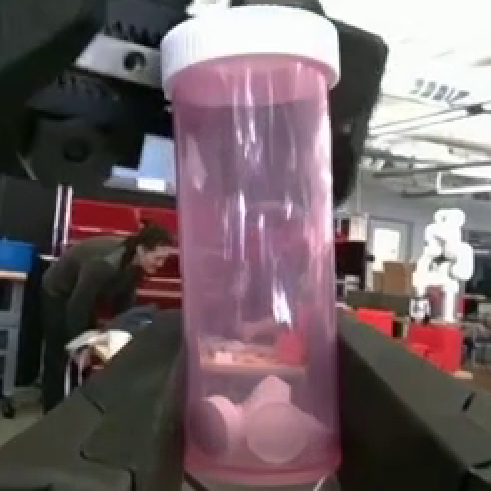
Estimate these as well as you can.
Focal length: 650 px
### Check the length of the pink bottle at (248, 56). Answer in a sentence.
The estimate for the length of the pink bottle at (248, 56) is 66 millimetres.

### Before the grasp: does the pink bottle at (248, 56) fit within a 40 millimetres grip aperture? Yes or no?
Yes.

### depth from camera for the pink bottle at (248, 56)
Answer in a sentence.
Relative to the camera, the pink bottle at (248, 56) sits at a depth of 91 millimetres.

